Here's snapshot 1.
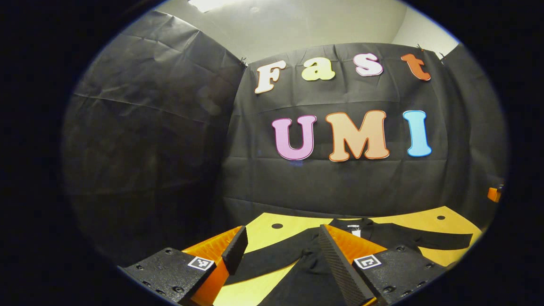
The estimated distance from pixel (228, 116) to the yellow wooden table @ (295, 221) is 93.0 cm.
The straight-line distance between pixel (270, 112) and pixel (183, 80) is 63.0 cm.
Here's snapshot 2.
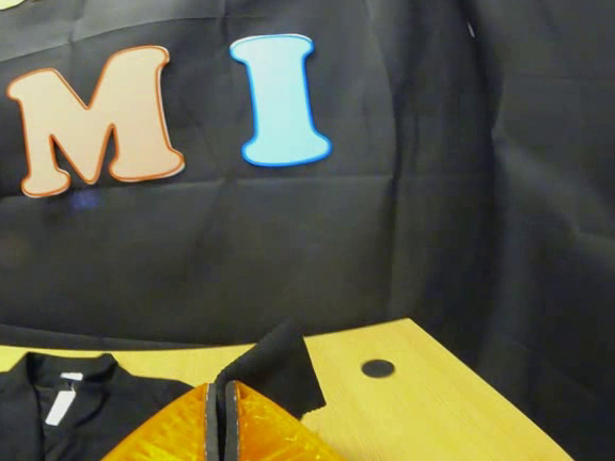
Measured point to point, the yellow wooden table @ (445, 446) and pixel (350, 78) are 70.3 cm apart.
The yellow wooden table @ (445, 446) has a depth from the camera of 30.4 cm.
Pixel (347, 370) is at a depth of 49.4 cm.
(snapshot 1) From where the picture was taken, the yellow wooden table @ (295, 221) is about 62.6 cm away.
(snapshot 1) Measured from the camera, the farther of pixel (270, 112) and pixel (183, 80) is pixel (270, 112).
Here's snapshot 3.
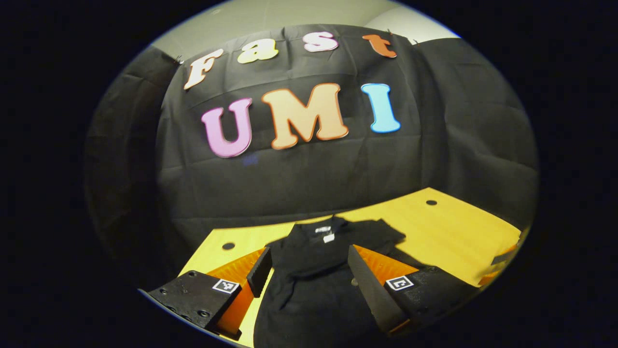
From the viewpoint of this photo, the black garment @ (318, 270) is 25.3 cm away.
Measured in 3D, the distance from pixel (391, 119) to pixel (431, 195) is 43.8 cm.
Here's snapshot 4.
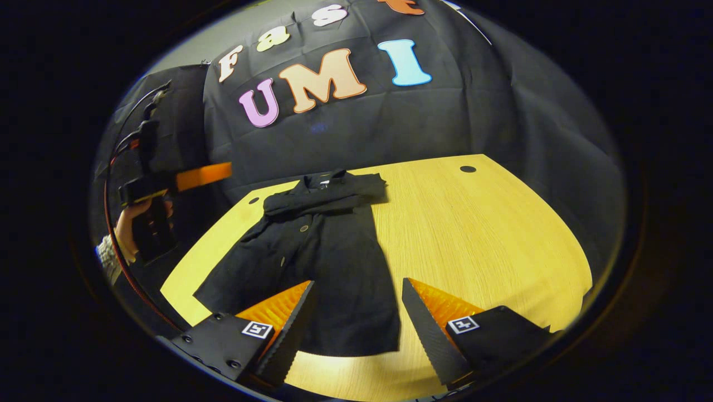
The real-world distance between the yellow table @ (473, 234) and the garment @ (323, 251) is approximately 27.8 cm.
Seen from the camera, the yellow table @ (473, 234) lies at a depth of 27.3 cm.
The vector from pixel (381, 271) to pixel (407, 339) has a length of 12.7 cm.
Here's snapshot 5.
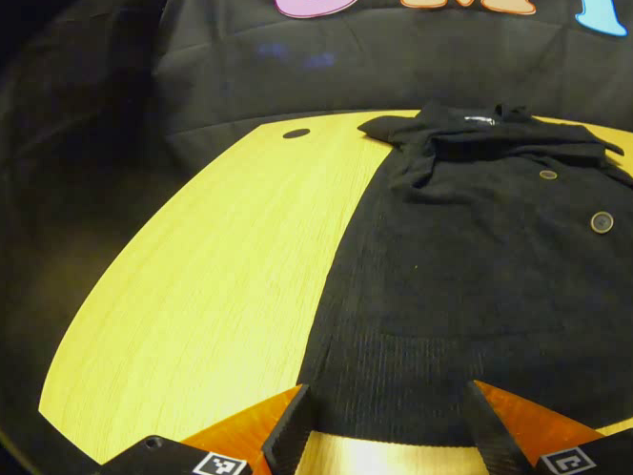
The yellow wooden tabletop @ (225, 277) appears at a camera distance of 23.3 cm.
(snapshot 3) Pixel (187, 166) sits 63.5 cm from the camera.
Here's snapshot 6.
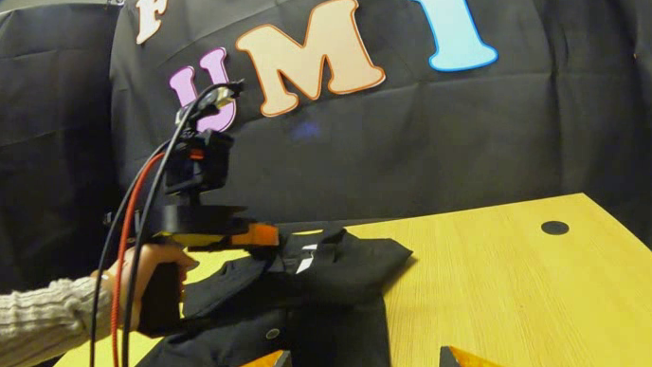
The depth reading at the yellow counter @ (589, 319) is 22.4 cm.
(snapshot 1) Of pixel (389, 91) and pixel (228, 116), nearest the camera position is pixel (389, 91).
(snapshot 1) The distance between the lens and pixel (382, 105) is 64.5 cm.
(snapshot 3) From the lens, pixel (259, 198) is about 68.6 cm away.
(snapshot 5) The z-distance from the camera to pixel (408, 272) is 19.3 cm.
